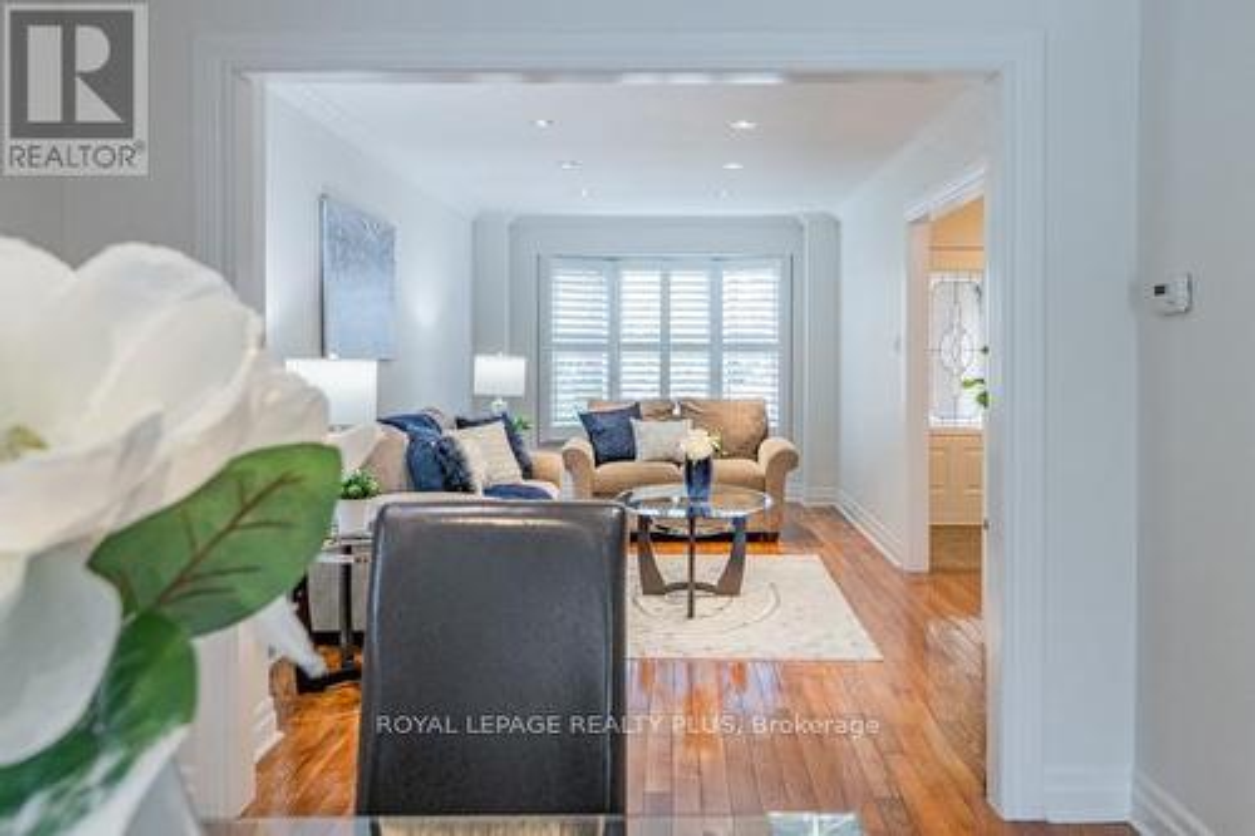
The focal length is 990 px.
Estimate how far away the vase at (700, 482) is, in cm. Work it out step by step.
Edges: (698, 459), (698, 501)
Actual span: about 22.0 cm
Span in pixels = 501 - 459 = 42 px
Depth = focal length * actual span / span in pixels = 990 * 22.0 / 42 = 518.6 cm
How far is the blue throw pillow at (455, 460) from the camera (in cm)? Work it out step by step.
Edges: (448, 435), (459, 492)
Actual span: about 29.2 cm
Span in pixels = sqrt((459 - 448)^2 + (492 - 435)^2) = 58 px
Depth = focal length * actual span / span in pixels = 990 * 29.2 / 58 = 498.4 cm
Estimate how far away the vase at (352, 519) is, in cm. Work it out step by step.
Edges: (334, 517), (373, 517)
Actual span: about 14.2 cm
Span in pixels = 373 - 334 = 39 px
Depth = focal length * actual span / span in pixels = 990 * 14.2 / 39 = 360.5 cm
